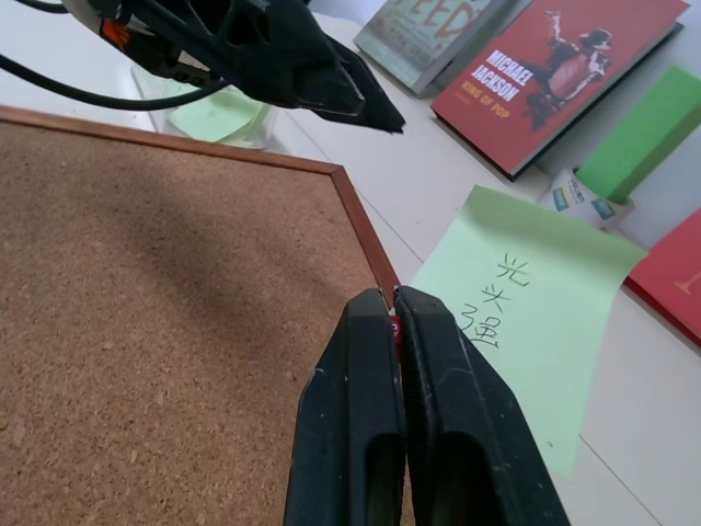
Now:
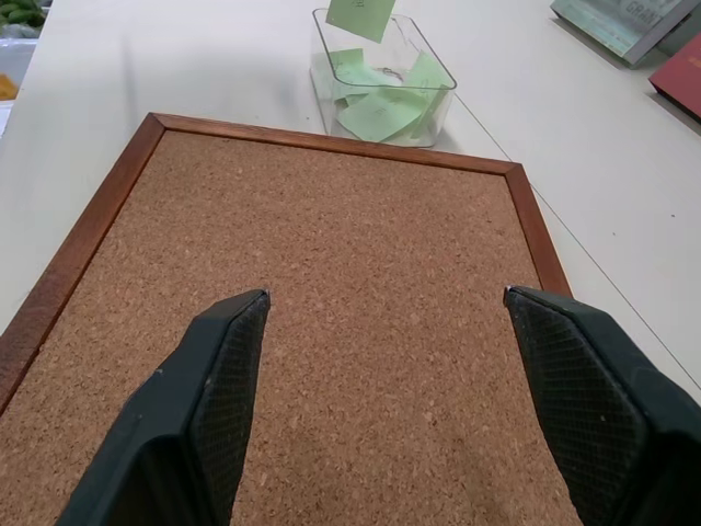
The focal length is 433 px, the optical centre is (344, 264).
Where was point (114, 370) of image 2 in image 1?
out of view
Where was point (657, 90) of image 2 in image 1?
[437, 115]
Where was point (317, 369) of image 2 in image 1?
[177, 348]
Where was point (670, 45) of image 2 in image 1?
[442, 82]
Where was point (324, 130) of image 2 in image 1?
[155, 129]
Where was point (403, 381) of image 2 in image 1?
[262, 349]
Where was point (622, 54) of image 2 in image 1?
[410, 85]
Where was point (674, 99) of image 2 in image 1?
[448, 123]
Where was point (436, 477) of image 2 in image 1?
hidden
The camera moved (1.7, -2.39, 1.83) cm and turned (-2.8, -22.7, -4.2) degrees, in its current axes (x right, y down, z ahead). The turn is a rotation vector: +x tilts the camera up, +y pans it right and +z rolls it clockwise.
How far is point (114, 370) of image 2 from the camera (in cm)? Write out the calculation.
Same point in image 1: out of view, so can't triangulate
Depth by eye ≈ 19.4 cm
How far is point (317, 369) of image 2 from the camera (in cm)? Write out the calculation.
Same point in image 1: (177, 348)
Lens distortion: small
Without the rotation = (177, 348) rotated by (2.8, 22.7, 4.2) degrees = (352, 316)
Disparity in y = 316 - 369 = -53 px
Pixels from centre = 316 - 264 = 52 px
Depth = (focal length × move down - pixels from centre × move ahead) / disparity = (433 × (-2.39) - 52 × 1.83) / (-53) = (-1034.87 - 95.16) / (-53) = -1130.03 / (-53) = 21.3 cm
